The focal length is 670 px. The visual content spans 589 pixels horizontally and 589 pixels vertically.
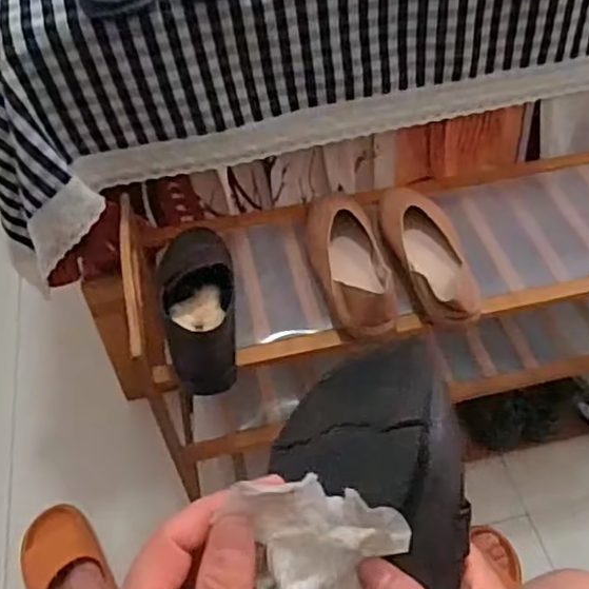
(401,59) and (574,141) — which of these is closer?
(401,59)

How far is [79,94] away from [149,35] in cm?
10.6

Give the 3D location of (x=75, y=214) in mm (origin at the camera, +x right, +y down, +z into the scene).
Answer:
(-256, -94, 781)

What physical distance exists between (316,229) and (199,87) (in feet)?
0.71

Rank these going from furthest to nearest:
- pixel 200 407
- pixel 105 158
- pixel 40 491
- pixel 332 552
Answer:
1. pixel 40 491
2. pixel 200 407
3. pixel 105 158
4. pixel 332 552

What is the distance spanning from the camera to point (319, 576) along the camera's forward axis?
10.64 inches

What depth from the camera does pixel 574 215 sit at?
2.885 feet

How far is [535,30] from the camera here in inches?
32.45

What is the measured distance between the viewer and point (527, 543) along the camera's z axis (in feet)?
3.31

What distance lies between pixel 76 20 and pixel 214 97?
0.17 m

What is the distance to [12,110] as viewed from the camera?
72.5 cm

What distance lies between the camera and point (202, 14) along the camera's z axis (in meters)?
0.72

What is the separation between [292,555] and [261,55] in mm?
630

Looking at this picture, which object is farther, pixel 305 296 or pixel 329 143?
pixel 329 143

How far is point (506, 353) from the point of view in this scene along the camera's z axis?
955 millimetres

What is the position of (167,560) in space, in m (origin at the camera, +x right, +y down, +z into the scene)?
(-0.050, 0.103, 0.263)

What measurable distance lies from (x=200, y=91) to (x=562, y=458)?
30.95 inches

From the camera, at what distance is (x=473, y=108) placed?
87.8cm

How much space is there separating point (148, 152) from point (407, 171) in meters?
0.37

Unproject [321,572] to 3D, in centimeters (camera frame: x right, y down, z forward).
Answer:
(1.1, 11.2, 27.1)

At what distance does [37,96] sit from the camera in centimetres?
73.8

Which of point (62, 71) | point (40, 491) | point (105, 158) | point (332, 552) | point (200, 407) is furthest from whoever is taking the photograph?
point (40, 491)
